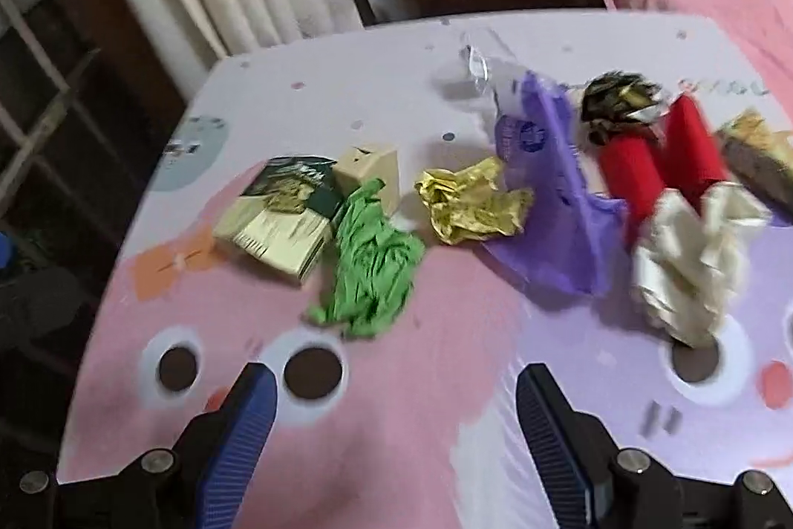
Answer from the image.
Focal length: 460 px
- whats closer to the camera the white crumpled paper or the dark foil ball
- the white crumpled paper
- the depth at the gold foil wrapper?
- 319 millimeters
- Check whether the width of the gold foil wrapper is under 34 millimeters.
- no
